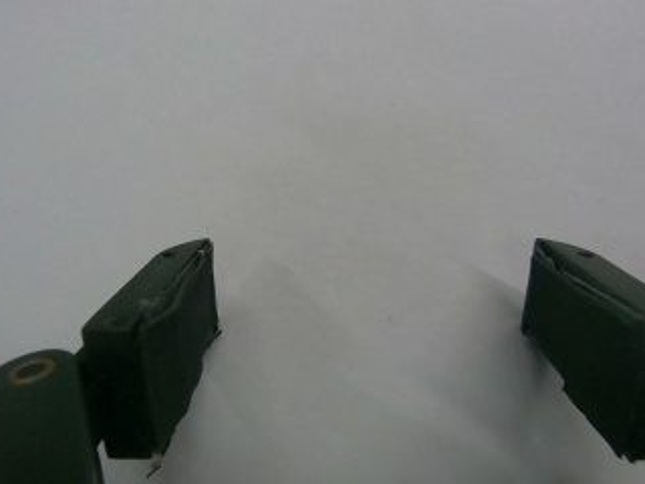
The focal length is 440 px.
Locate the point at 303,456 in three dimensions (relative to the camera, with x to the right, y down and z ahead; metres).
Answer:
(-0.004, 0.045, 0.091)

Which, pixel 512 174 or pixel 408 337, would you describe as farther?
pixel 512 174

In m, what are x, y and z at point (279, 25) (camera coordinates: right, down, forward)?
(-0.016, -0.081, 0.163)

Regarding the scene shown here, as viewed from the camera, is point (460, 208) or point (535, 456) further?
point (460, 208)

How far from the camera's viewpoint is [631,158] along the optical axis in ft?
0.418

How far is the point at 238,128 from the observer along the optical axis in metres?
0.137

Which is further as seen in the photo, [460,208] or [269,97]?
[269,97]

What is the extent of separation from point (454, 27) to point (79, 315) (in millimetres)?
155

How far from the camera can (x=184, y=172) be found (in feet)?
0.421

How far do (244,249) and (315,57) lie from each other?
0.079 meters

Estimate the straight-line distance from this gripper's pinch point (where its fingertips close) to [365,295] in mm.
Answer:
6

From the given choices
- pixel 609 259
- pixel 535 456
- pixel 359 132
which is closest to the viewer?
pixel 535 456

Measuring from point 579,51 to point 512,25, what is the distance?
0.084ft

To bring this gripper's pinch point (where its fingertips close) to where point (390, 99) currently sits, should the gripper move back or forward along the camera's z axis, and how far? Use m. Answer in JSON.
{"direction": "forward", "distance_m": 0.030}

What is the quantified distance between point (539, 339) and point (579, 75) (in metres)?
0.107

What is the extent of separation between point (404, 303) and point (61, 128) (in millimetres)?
118

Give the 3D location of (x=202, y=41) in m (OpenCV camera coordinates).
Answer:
(-0.043, -0.073, 0.159)

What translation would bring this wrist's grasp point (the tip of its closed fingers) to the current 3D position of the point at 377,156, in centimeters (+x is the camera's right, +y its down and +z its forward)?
(0.5, -3.4, 1.8)

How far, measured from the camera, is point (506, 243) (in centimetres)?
11.4

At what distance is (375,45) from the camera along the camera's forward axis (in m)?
0.156

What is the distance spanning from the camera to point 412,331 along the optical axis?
103mm

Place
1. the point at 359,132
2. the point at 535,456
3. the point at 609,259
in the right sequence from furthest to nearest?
the point at 359,132 → the point at 609,259 → the point at 535,456

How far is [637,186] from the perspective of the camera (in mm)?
122

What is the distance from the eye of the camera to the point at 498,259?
0.366ft

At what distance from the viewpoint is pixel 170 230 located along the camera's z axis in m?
0.118

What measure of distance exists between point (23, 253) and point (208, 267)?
63mm

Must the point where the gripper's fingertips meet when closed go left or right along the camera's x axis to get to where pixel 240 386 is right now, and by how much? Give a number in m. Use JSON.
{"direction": "left", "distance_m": 0.030}
